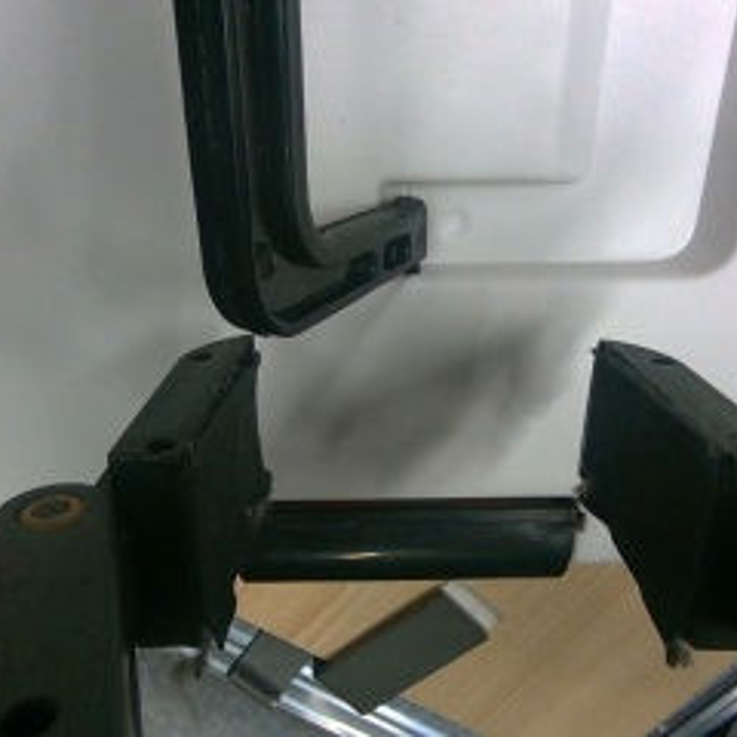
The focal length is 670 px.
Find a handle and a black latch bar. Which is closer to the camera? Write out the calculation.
Handle: pixel (247, 231), depth: about 6.8 cm
Black latch bar: pixel (403, 542), depth: about 13.1 cm
Depths: 6.8 < 13.1
Answer: handle
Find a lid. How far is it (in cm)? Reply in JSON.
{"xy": [16, 198], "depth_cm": 10.7}
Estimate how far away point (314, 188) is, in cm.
10.7
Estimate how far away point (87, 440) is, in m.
0.125
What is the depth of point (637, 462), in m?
0.085
